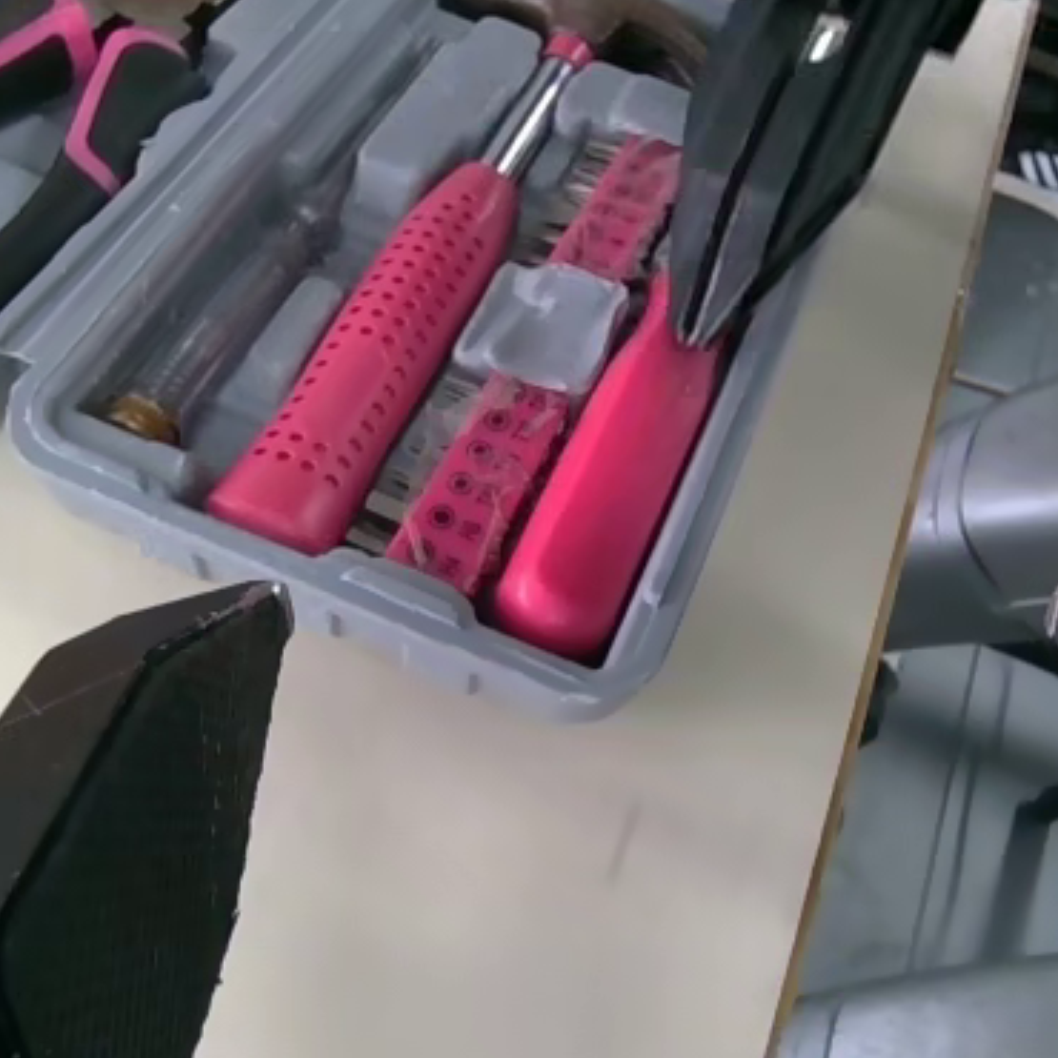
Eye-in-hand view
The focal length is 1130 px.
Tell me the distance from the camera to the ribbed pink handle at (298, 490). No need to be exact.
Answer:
The depth is 192 millimeters.
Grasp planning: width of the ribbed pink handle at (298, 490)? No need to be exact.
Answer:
My estimate is 22 millimeters.
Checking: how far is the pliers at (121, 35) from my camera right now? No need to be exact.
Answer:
I'd estimate 242 millimeters.
